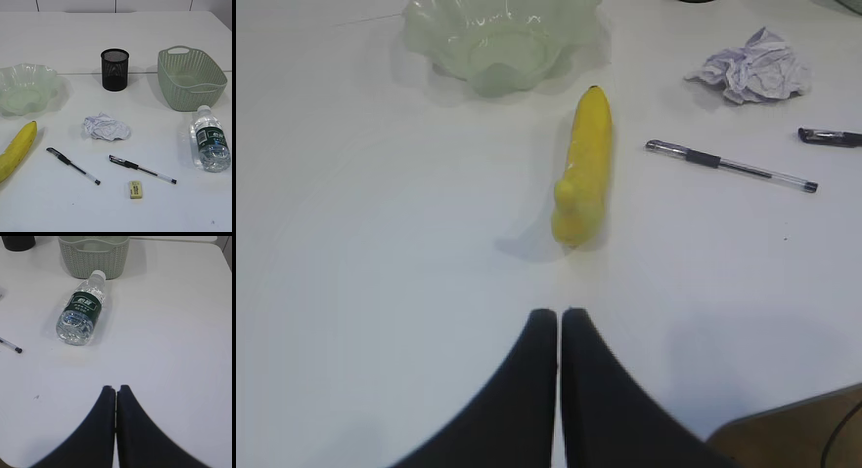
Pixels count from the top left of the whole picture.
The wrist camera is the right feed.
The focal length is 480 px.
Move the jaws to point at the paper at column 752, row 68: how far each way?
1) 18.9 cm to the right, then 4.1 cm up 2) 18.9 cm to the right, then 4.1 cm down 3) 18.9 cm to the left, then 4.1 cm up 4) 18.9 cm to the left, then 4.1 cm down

1

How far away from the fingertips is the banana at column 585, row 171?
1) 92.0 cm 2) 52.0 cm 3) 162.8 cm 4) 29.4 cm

4

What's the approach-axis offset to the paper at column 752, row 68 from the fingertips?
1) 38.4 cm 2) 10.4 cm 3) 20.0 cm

1

